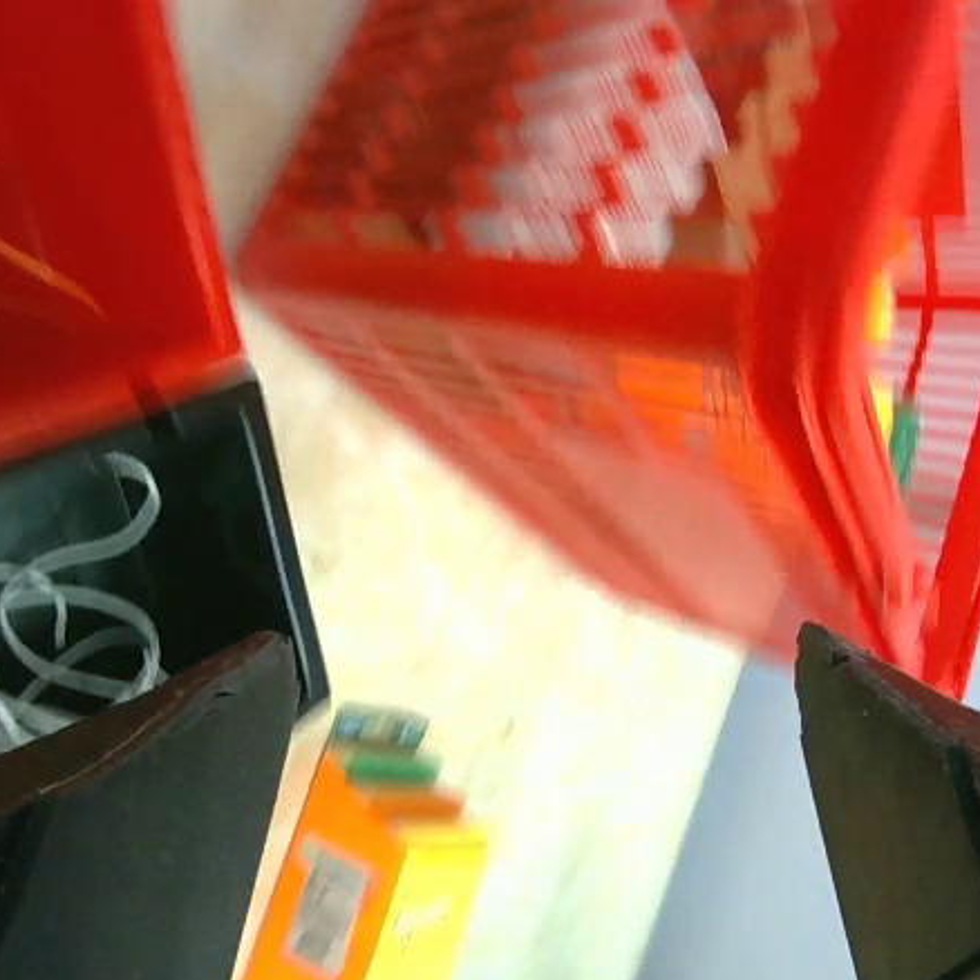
### distance from fingertips to the red basket near [670, 419]? Use a full sentence.
Right now, the red basket near [670, 419] is 10.8 centimeters from the gripper tips.

